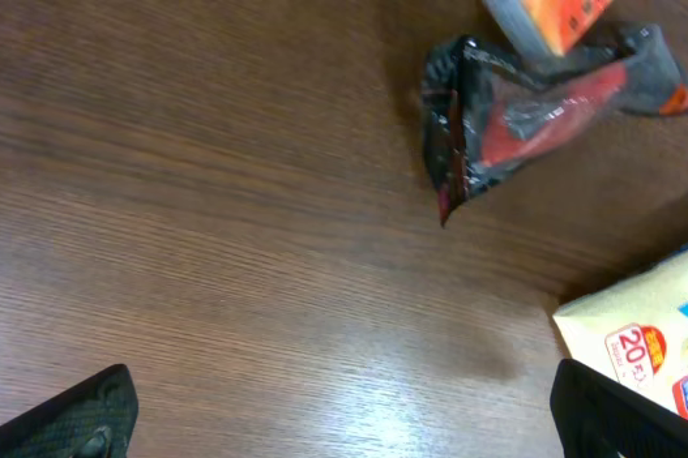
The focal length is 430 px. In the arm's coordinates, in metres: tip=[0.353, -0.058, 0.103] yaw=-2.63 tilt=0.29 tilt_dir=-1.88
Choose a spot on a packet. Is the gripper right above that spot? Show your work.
Packet: at (663, 332)
Where the gripper would land: (295, 246)
Offset right in the image ≈ 0.203 m
Offset up in the image ≈ -0.053 m
Image right, in the arm's axes = (cos(yaw), sin(yaw)) = (cos(-2.63), sin(-2.63)) = (-0.872, -0.490)
Image up, in the arm's axes = (-sin(yaw), cos(yaw)) = (0.490, -0.872)
Move = offset right × image right + offset up × image up = 0.203 × (-0.872, -0.490) + (-0.053) × (0.490, -0.872) = (-0.203, -0.053) m
New position = tip + move = (0.353, -0.058) + (-0.203, -0.053) = (0.150, -0.111) m
Length of the move = √((-0.203)² + (-0.053)²) = 0.210 m
Lined up (within 0.02 m)? 0.210 ≥ 0.02, so no
